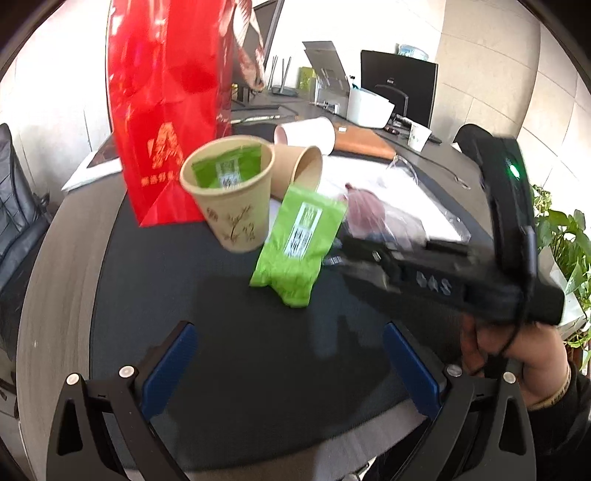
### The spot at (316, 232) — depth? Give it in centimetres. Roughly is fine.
Somewhere near 18 cm.

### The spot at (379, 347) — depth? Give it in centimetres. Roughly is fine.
Somewhere near 16 cm.

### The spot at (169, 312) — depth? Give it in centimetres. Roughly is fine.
Somewhere near 16 cm.

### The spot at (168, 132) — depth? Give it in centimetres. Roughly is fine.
Somewhere near 16 cm.

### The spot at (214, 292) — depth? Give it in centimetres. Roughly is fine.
Somewhere near 18 cm.

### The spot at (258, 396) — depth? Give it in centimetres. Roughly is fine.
Somewhere near 13 cm.

